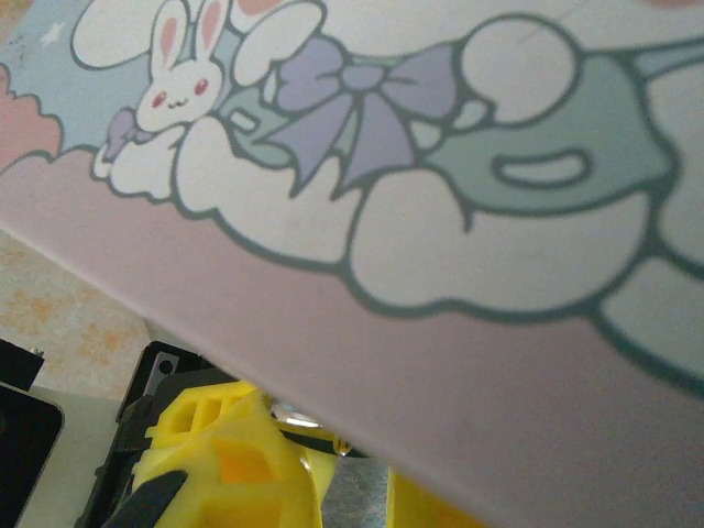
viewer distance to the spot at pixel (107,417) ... 16.1 centimetres.
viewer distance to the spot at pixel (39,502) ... 13.4 centimetres.
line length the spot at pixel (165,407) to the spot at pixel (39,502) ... 4.4 centimetres.
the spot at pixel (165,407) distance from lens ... 14.7 centimetres.
